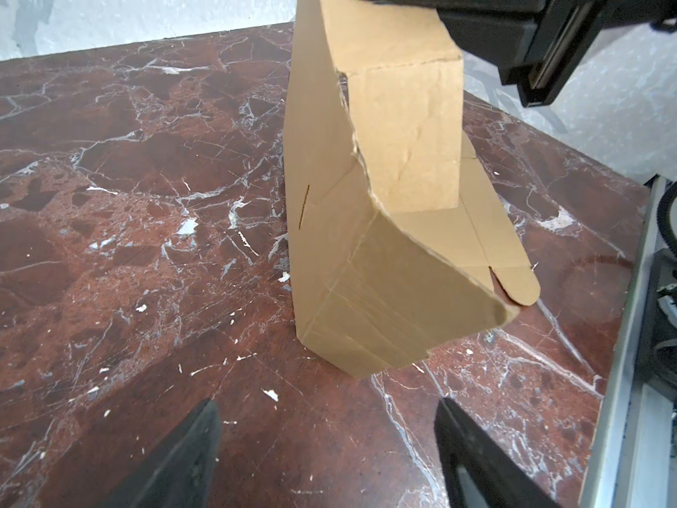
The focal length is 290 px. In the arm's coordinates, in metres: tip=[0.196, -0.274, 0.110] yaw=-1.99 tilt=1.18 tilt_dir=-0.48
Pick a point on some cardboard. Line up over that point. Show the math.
Cardboard: pixel (392, 186)
Spot straight below the gripper: (300, 456)
Offset right in the picture: about 0.023 m
Offset up in the picture: about 0.076 m
Picture right, in the arm's axes = (cos(yaw), sin(yaw)) = (cos(-1.99), sin(-1.99)) = (-0.407, -0.913)
Picture up, in the arm's axes = (-sin(yaw), cos(yaw)) = (0.913, -0.407)
Move = offset right * picture right + offset up * picture up = 0.023 * (-0.407, -0.913) + 0.076 * (0.913, -0.407) = (0.060, -0.052) m
Target = tip + move = (0.196, -0.274) + (0.060, -0.052) = (0.256, -0.326) m
Distance to move = sqrt(0.060^2 + (-0.052)^2) = 0.079 m
Lined up before the move (within 0.02 m)? 0.079 >= 0.02, so no
